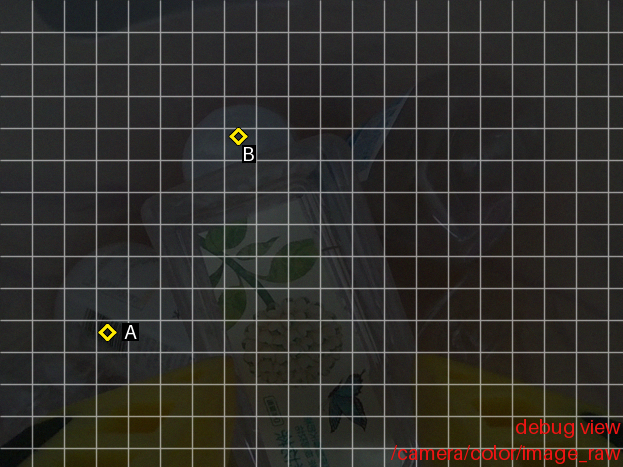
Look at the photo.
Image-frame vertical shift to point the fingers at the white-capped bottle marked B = Up
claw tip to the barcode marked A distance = 125 mm
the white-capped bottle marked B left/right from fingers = Left 36 mm
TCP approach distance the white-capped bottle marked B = 96 mm
